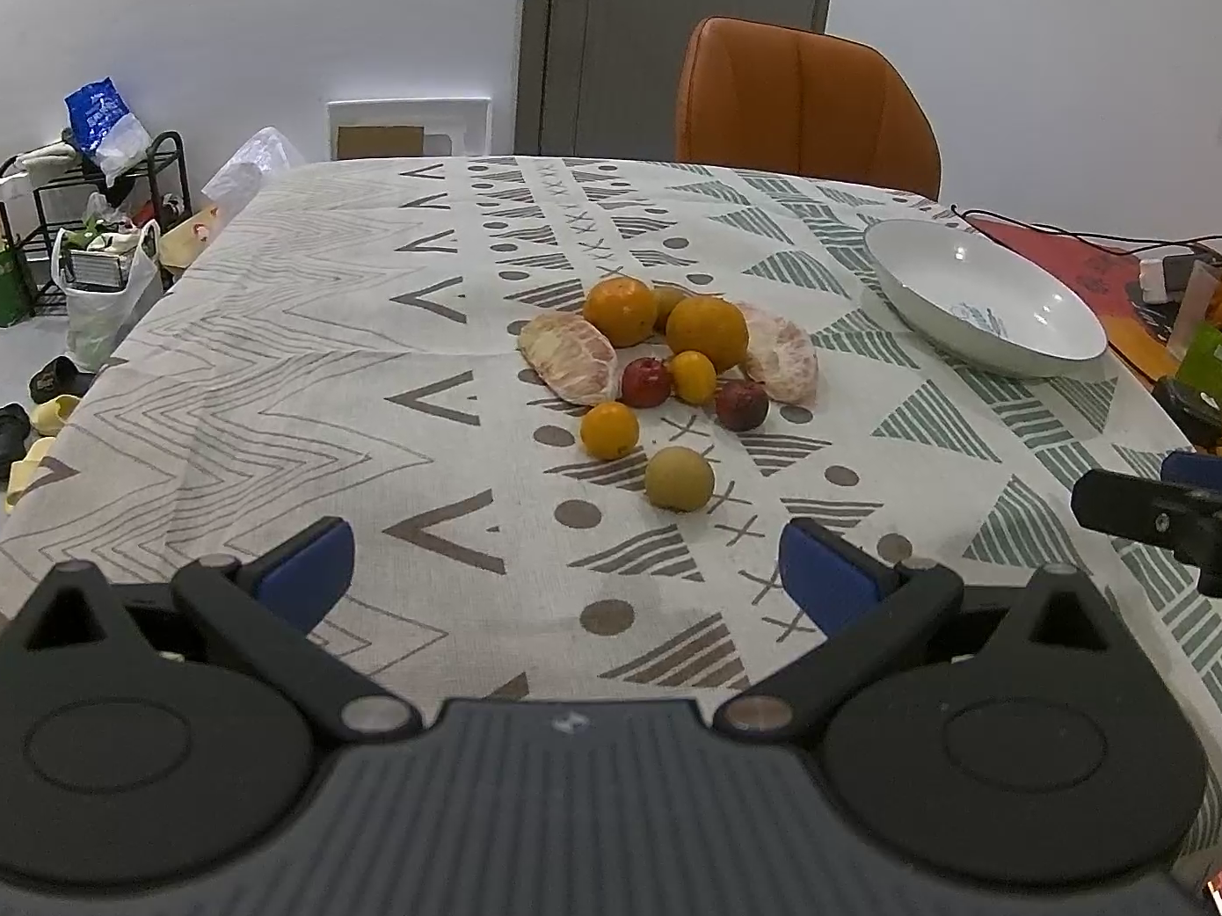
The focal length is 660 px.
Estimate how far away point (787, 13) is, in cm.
164.5
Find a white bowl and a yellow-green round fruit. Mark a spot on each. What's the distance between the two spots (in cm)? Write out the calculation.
White bowl: pixel (959, 287), depth ≈ 46.1 cm
Yellow-green round fruit: pixel (675, 477), depth ≈ 25.3 cm
Gap in the image plane ≈ 29.6 cm
Depth gap = 46.1 - 25.3 = 20.8 cm
Distance = √(gap in the image plane² + depth gap²) = √(29.6² + 20.8²) = 36.2 cm
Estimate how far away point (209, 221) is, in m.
1.572
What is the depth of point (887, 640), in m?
0.070
